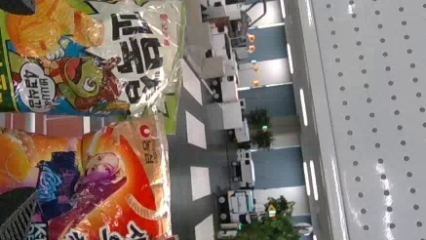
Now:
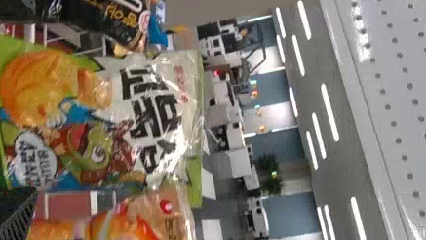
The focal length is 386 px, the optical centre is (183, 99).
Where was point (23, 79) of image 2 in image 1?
[28, 17]
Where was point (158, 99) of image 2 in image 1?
[143, 41]
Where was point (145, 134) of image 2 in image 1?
[131, 70]
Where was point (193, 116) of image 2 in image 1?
[173, 58]
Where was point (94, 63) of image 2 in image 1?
[89, 7]
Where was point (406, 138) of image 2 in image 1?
[348, 86]
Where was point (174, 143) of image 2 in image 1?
[154, 80]
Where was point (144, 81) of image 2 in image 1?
[132, 25]
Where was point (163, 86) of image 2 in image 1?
[148, 30]
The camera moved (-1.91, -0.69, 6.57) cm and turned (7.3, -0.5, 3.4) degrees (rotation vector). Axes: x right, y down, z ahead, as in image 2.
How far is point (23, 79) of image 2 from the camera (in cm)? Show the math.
Match in image 1: (28, 17)
Lens distortion: small
Without the rotation = (28, 17) rotated by (-7.3, 0.5, -3.4) degrees = (31, 76)
Parallax in x = 31 - 23 = 8 px, too small to triangulate
Depth ≈ 34.0 cm
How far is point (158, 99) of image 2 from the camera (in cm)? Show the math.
Match in image 1: (143, 41)
Lens distortion: small
Without the rotation = (143, 41) rotated by (-7.3, 0.5, -3.4) degrees = (145, 93)
Parallax in x = 145 - 158 = -13 px
Pixels from centre = 145 - 183 = -38 px
Depth = (focal length · move right - pixels from centre · move ahead) / parallax = (386 · (-1.91) - (-38) · 6.57) / (-13) = (-737.26 - (-249.66)) / (-13) = -487.6 / (-13) = 37.5 cm
